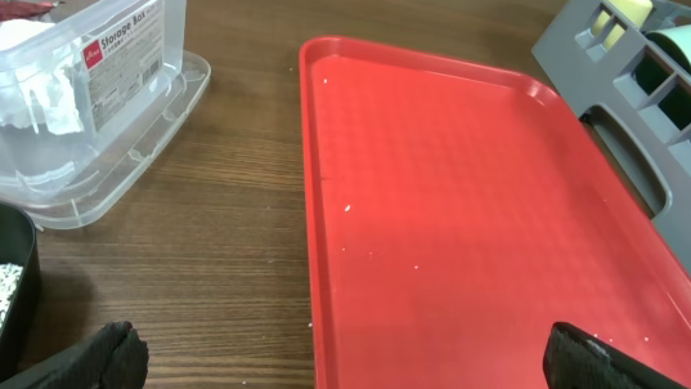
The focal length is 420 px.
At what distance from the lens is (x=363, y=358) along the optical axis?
0.735 feet

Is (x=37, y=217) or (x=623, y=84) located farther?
(x=623, y=84)

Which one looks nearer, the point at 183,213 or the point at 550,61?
the point at 183,213

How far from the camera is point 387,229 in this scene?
0.946 feet

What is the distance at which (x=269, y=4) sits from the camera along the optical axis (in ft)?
1.531

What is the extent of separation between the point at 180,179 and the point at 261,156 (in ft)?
0.197

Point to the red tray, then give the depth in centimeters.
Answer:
[448, 195], 32.8 centimeters

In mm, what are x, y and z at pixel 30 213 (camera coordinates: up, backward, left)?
(-10, -224, 171)

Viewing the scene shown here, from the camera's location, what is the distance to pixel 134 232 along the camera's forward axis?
241mm

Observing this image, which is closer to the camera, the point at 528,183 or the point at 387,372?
the point at 387,372

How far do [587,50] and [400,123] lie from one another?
0.271m

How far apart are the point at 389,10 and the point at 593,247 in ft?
1.229

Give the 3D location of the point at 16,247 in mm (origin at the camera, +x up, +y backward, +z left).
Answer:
(-26, -202, 161)

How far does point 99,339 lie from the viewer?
0.264ft

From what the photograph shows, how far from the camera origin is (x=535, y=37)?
60.9cm

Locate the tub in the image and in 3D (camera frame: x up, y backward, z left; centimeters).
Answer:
(126, 104), at (5.6, -26.1, 13.8)

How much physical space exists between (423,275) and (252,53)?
0.859 ft

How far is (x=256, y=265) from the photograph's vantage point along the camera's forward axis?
0.811ft

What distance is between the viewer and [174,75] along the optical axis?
314 millimetres
